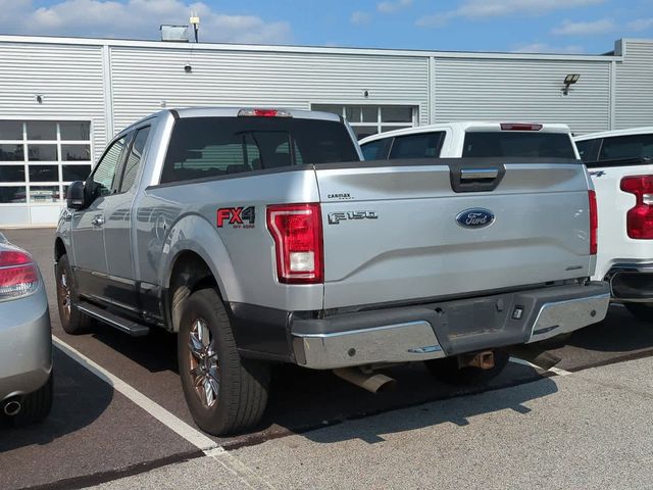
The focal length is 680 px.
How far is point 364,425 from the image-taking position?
4270 millimetres

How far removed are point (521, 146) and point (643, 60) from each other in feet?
79.1

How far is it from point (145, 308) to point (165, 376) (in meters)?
0.81

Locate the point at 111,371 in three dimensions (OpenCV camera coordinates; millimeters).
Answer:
(-1776, 1042, 5602)

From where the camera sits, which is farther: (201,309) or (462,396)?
(462,396)

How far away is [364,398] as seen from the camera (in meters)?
4.80

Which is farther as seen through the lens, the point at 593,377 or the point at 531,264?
the point at 593,377

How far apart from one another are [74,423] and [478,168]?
2971mm

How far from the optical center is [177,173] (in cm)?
496

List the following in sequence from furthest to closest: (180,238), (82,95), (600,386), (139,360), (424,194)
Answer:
1. (82,95)
2. (139,360)
3. (600,386)
4. (180,238)
5. (424,194)

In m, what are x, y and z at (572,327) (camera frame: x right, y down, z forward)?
(1.43, 0.48, 3.94)

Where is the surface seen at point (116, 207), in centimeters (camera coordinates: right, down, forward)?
(-165, -29, 532)

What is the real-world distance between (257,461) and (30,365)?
4.32 feet

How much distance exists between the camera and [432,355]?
3453 millimetres

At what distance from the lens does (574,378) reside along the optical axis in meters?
5.25

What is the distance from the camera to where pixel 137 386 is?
515 centimetres

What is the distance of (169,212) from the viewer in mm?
4359

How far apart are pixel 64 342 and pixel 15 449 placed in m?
2.86

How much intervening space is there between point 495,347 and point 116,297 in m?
3.13

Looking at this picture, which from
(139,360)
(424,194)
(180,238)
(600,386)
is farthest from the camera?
(139,360)

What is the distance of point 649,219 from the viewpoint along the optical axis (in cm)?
527

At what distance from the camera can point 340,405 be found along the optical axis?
464cm
